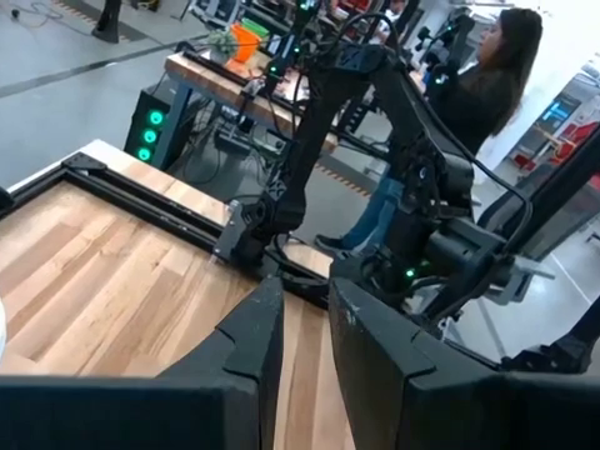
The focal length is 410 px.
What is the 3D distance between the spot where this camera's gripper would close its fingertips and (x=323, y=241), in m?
2.75

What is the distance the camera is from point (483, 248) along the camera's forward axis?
0.44 metres

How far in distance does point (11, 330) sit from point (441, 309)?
0.51m

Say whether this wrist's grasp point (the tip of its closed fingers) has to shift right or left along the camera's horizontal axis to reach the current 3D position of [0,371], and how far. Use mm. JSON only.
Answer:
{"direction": "left", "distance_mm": 330}

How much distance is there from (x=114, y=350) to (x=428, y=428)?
0.54 m

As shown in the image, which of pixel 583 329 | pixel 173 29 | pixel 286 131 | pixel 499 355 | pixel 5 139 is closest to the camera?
pixel 583 329

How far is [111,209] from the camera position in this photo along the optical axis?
2.338ft

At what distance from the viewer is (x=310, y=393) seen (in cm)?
60.9

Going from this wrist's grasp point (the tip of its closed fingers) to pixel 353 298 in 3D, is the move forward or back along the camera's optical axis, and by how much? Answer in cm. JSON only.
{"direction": "back", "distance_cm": 1.9}

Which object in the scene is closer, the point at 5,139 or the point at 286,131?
the point at 286,131

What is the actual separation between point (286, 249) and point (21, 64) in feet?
9.89

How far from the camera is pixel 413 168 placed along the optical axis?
489mm

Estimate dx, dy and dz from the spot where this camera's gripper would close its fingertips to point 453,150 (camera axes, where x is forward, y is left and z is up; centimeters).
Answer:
(37.8, -17.6, 10.7)

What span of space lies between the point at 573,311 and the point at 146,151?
3.85 meters

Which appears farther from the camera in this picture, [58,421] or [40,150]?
[40,150]

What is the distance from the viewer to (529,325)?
10.376ft

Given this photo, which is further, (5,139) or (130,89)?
(130,89)

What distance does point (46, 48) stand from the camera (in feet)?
10.50

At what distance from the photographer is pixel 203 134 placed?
8.601 feet

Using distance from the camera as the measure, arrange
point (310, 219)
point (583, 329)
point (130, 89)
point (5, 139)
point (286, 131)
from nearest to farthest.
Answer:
point (583, 329) < point (286, 131) < point (5, 139) < point (310, 219) < point (130, 89)

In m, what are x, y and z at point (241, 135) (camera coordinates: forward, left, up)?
(2.748, 0.400, 0.609)

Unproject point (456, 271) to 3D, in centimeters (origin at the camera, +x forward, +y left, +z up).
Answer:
(44.8, -16.8, -5.1)

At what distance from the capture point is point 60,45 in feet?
10.96

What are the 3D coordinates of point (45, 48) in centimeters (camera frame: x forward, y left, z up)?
(318.7, 210.2, 146.3)

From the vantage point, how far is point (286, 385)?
0.60 metres

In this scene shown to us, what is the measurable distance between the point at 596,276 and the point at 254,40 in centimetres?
503.8

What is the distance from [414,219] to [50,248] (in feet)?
1.70
